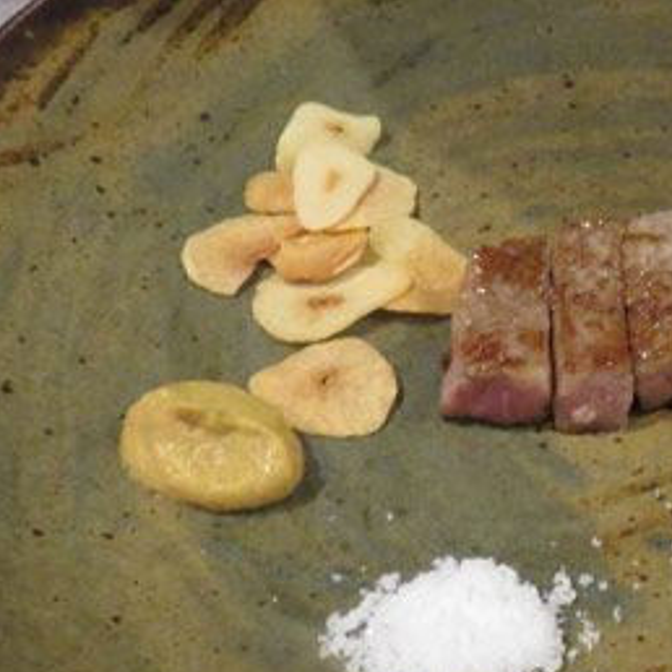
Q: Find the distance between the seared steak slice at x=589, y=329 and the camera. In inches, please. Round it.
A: roughly 18 inches
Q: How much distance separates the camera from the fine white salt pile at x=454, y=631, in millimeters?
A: roughly 426 millimeters
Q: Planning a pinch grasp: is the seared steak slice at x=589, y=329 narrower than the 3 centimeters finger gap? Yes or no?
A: yes
